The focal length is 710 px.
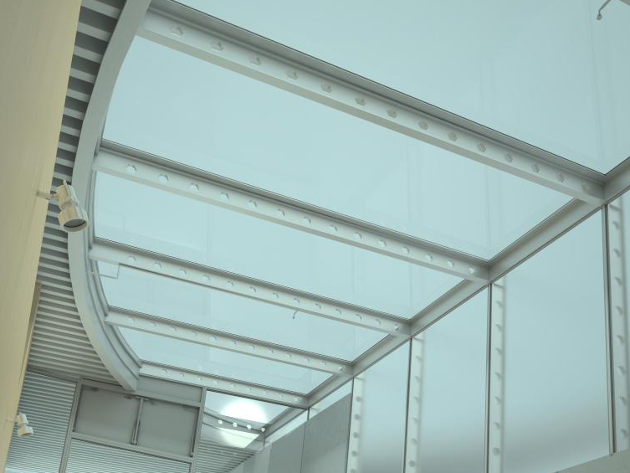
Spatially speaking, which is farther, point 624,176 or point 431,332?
point 431,332

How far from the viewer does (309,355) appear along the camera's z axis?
36.3 feet

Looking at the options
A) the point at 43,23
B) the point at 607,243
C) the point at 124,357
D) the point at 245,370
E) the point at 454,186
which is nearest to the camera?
the point at 43,23

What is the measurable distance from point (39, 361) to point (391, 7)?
741 cm

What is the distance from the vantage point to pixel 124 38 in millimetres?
5414

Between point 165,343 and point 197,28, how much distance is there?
602 centimetres

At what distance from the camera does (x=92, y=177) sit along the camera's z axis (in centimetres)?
742

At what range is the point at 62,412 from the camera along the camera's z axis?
35.1ft

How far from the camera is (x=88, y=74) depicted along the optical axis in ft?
18.9

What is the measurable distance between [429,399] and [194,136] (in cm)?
421

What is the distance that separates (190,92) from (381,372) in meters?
5.25

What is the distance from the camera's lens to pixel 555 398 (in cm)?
678

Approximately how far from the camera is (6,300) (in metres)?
2.51

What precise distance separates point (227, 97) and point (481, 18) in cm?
210

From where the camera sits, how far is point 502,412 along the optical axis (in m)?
7.43

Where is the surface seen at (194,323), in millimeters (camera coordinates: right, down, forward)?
(-1729, 1192, 10359)

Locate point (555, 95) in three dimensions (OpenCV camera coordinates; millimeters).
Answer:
(1945, -1067, 6486)

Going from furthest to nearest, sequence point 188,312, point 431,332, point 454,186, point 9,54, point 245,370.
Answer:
point 245,370 > point 188,312 > point 431,332 > point 454,186 > point 9,54

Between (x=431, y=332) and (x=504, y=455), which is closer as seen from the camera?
(x=504, y=455)

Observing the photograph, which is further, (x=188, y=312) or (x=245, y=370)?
(x=245, y=370)

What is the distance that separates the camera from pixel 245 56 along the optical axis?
6.10m

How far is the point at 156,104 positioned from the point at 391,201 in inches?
96.9

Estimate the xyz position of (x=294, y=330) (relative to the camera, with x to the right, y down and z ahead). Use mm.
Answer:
(-301, 1292, 10393)
